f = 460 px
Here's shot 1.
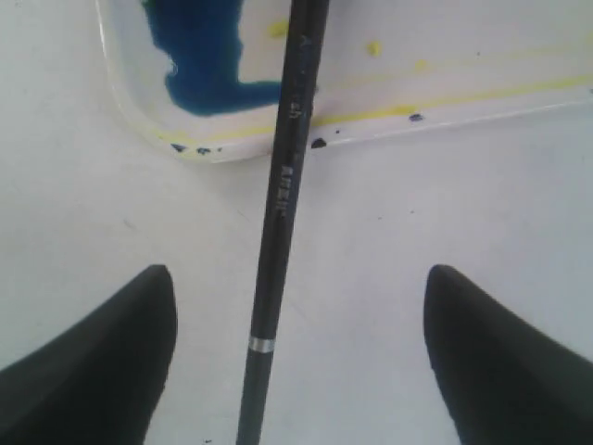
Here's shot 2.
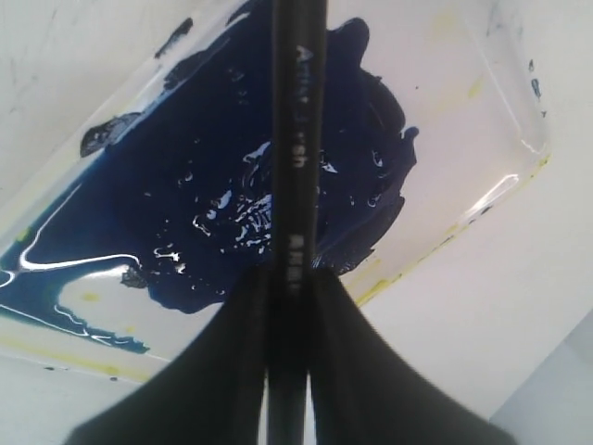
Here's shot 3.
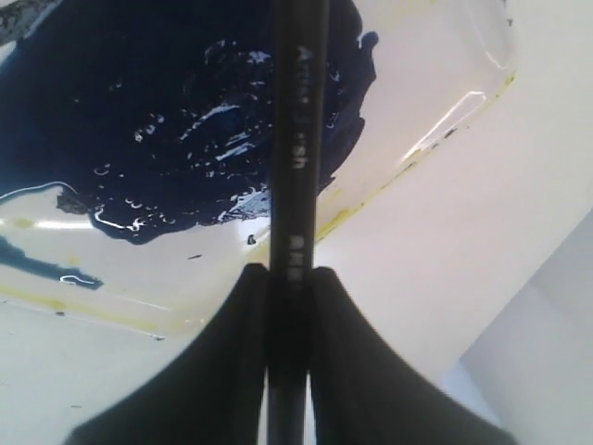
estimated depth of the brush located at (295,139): 9 centimeters
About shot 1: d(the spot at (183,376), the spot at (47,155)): 10 centimeters
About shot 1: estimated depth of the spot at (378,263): 18 centimeters
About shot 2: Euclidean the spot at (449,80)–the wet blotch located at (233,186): 11 centimeters
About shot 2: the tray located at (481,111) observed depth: 22 centimeters
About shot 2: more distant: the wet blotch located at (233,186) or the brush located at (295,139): the wet blotch
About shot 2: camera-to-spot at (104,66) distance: 15 centimeters
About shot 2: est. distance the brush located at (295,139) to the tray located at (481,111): 16 centimeters
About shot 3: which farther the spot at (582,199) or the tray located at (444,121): the spot at (582,199)
